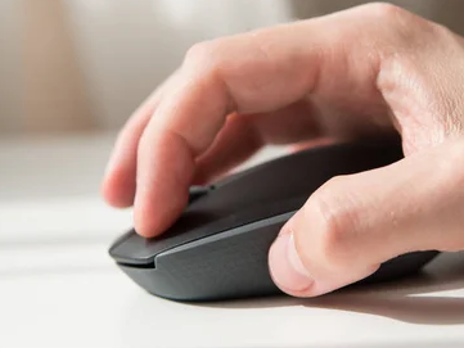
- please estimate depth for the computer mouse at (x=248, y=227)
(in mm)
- 345 millimeters
